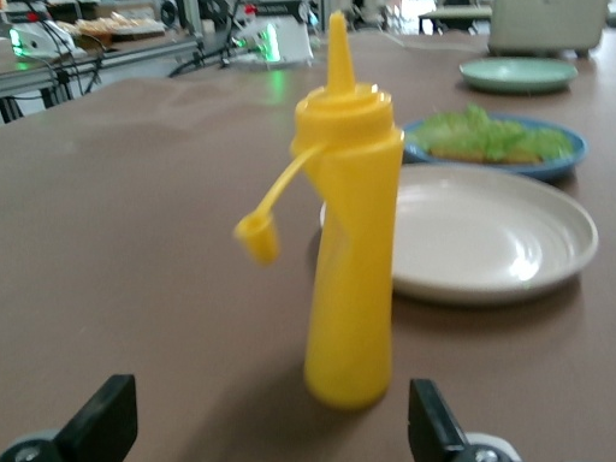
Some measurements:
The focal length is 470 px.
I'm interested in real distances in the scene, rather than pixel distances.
Input: What distance separates the spot at pixel column 446, row 367 from the spot at pixel column 300, row 438?
Output: Around 3.5 inches, point to point.
Input: Distance from the spot at pixel column 466, row 224 to the spot at pixel column 45, row 256?
Output: 13.6 inches or so.
Input: At what distance from the camera does the spot at pixel column 300, row 438 appear?
Output: The depth is 8.6 inches.
Input: Okay, how far behind the spot at pixel column 367, row 116 does the spot at pixel column 45, row 256 sit?
Output: Approximately 8.6 inches.
Input: In three-dimensional space, how far apart are the spot at pixel column 367, row 116 and the spot at pixel column 268, row 384?
Output: Looks like 6.1 inches.
Input: What depth does the camera see the spot at pixel column 473, row 304 at?
Output: I'd say 11.7 inches.
